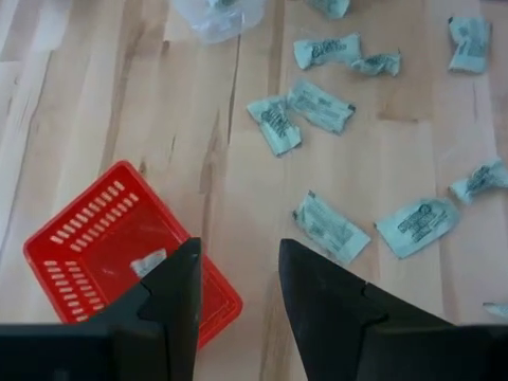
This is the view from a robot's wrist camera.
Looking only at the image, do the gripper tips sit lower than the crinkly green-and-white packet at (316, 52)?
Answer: Yes.
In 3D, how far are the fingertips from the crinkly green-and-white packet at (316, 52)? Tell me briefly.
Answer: About 28.5cm straight-line.
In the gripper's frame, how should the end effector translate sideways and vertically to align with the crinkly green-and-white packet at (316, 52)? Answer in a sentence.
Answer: It's 9.2cm to the right and 7.1cm up in the gripper's frame.
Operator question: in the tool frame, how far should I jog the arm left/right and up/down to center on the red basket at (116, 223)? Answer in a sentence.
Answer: Aligning the claw with the red basket at (116, 223) in the tool frame takes 9.8cm to the left and 8.1cm down.
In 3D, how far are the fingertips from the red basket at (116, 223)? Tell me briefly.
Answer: About 23.3cm straight-line.
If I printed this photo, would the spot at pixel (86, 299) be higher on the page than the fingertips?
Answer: No.
